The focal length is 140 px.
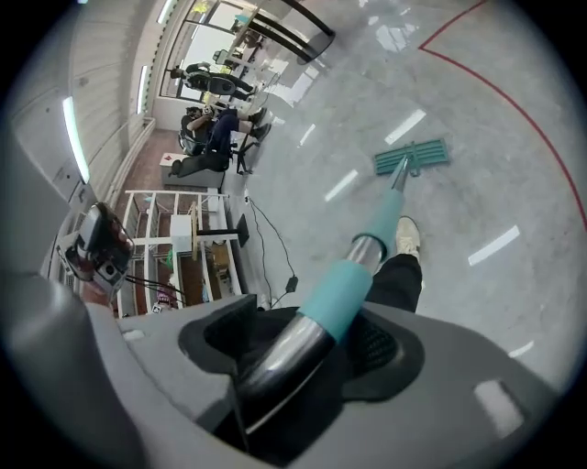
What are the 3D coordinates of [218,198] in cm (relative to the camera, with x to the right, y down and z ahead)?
(-174.0, -73.0, 264.1)

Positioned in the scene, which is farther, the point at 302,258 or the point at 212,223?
the point at 212,223

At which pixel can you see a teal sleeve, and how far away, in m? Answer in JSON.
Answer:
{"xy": [345, 288], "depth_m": 0.066}

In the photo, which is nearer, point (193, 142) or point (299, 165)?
point (299, 165)

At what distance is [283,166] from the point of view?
109.4cm

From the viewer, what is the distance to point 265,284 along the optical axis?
1413 millimetres

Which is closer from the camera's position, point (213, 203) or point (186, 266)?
point (186, 266)

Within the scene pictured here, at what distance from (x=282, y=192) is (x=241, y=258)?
132.4cm

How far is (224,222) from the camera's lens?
2328 mm

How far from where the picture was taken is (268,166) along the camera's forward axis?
1.284 m

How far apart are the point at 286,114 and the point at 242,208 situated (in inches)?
50.64

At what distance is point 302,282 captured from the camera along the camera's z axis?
0.977 m

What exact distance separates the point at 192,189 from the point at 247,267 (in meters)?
2.333

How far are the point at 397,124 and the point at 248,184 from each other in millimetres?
1662

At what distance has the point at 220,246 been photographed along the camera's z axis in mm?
1870

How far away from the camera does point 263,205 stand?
1370mm

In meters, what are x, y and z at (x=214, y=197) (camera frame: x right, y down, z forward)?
(-1.861, -0.758, 2.642)

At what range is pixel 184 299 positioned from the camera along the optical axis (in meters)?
1.569
